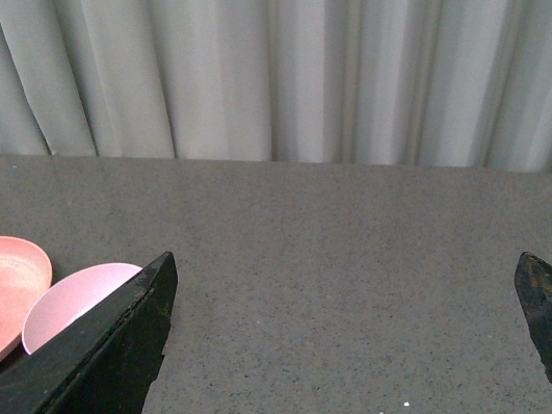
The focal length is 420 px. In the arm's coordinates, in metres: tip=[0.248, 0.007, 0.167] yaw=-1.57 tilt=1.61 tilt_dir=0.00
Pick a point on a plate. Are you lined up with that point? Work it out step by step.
Plate: at (82, 289)
Spot straight below the gripper: below the image
Offset right in the image ≈ -0.249 m
Offset up in the image ≈ 0.249 m
Image right, in the arm's axes = (cos(yaw), sin(yaw)) = (cos(-1.57), sin(-1.57)) = (0.001, -1.000)
Image up, in the arm's axes = (-sin(yaw), cos(yaw)) = (1.000, 0.001)
Move = offset right × image right + offset up × image up = -0.249 × (0.001, -1.000) + 0.249 × (1.000, 0.001) = (0.249, 0.249) m
New position = tip + move = (0.248, 0.007) + (0.249, 0.249) = (0.497, 0.256) m
Distance to move = √(0.249² + 0.249²) = 0.352 m
Lined up (within 0.02 m)? 0.352 ≥ 0.02, so no
